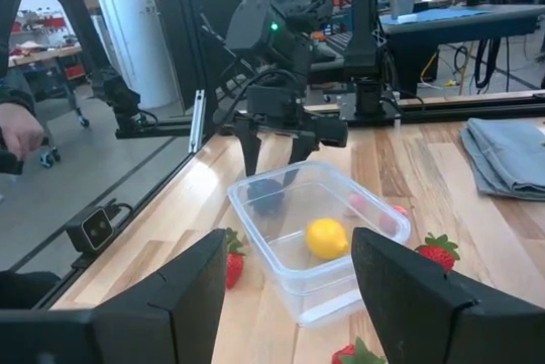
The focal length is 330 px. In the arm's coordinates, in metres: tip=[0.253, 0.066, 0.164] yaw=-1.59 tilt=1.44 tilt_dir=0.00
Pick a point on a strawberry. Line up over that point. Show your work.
Strawberry: pixel (438, 248)
Where the gripper would land: below the picture
Error right in the picture ≈ 0.147 m
Error up in the picture ≈ 0.162 m
Picture right, in the arm's axes = (cos(yaw), sin(yaw)) = (cos(-1.59), sin(-1.59)) = (-0.019, -1.000)
Picture up, in the arm's axes = (-sin(yaw), cos(yaw)) = (1.000, -0.019)
Move = error right × picture right + error up × picture up = 0.147 × (-0.019, -1.000) + 0.162 × (1.000, -0.019) = (0.159, -0.150) m
Goal = tip + move = (0.253, 0.066) + (0.159, -0.150) = (0.412, -0.084) m
Distance to move = √(0.159² + (-0.150)²) = 0.219 m
Lined up before moving (within 0.02 m)? 0.219 ≥ 0.02, so no
